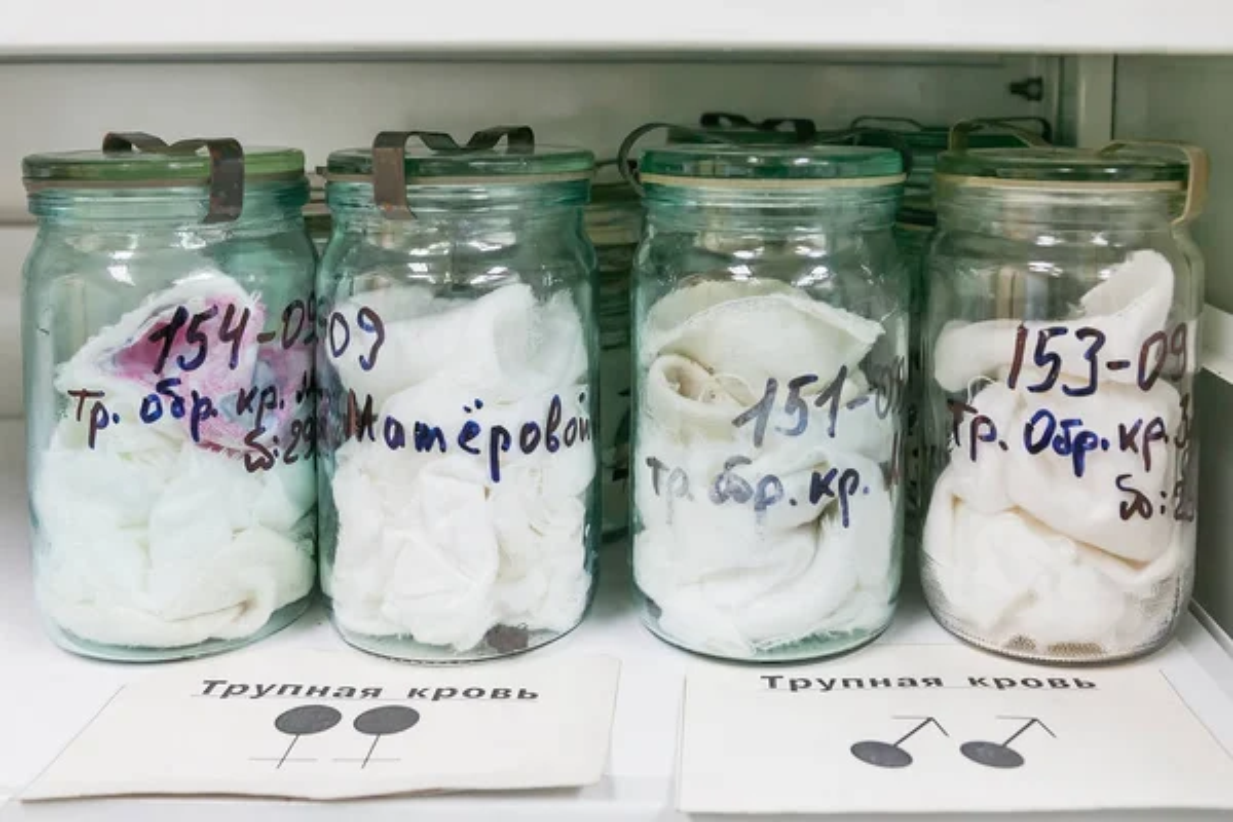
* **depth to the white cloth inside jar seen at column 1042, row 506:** 67.4 centimetres
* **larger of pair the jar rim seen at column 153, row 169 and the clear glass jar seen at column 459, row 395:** the clear glass jar
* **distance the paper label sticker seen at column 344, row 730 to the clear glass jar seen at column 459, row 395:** 11.8 centimetres
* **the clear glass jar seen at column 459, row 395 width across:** 9.3 centimetres
